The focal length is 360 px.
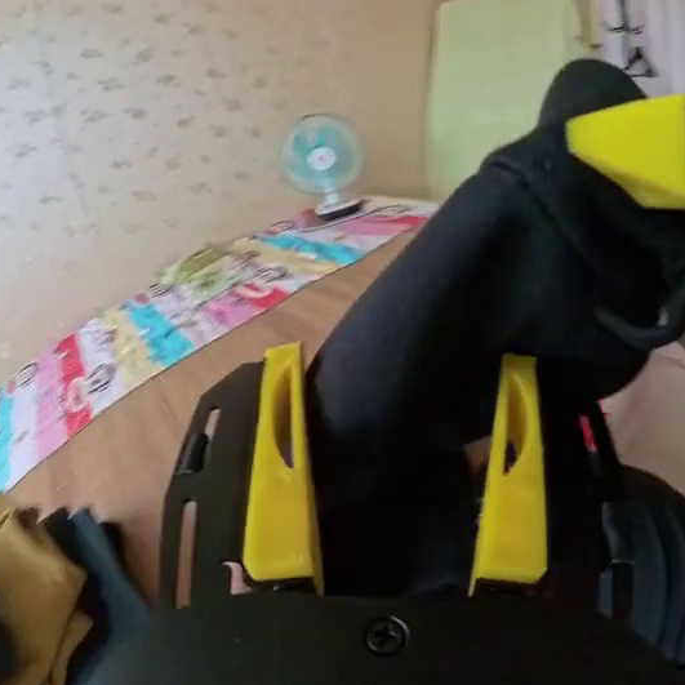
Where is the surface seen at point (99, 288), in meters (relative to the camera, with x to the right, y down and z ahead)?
(-1.184, -0.263, 1.573)

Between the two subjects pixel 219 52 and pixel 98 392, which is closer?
pixel 98 392

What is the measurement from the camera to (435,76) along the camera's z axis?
229.4 cm

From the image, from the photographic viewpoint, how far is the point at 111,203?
4.888ft

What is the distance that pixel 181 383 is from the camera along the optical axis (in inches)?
37.68

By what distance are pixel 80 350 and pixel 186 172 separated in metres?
0.968

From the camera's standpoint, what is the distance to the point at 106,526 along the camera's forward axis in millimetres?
562

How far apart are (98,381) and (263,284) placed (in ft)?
2.267

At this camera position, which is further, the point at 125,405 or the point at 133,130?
the point at 133,130

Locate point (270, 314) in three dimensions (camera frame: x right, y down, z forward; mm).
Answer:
(-234, -91, 1172)

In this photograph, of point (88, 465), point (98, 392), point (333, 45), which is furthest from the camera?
point (333, 45)

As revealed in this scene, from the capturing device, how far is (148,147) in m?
1.501

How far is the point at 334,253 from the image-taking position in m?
1.469

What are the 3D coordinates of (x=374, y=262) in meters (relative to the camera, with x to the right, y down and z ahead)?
(0.112, -0.287, 1.290)

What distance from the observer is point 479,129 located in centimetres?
222.4

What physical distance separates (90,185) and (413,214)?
59.69 inches

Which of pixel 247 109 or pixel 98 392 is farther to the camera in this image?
pixel 247 109

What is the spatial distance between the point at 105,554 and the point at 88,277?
1.473 m

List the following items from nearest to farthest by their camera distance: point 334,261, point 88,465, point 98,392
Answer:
1. point 88,465
2. point 98,392
3. point 334,261

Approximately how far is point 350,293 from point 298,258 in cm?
47.2

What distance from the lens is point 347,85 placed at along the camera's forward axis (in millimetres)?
1984

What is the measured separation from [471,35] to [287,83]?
4.564ft

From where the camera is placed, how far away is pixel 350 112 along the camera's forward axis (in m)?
2.065
